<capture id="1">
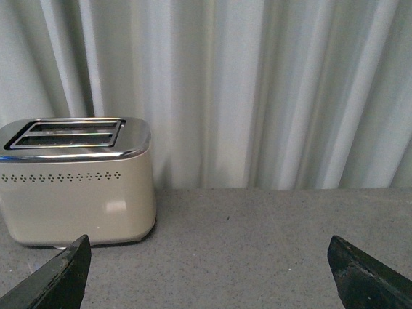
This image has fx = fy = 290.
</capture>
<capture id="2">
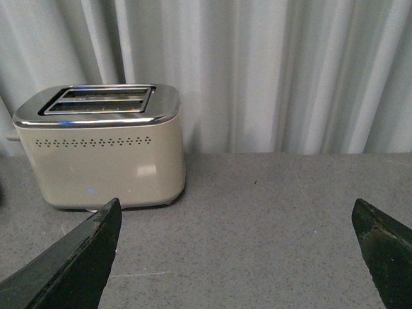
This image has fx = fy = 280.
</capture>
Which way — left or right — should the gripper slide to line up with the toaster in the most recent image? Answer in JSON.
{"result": "left"}
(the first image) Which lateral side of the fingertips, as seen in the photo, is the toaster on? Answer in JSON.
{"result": "left"}
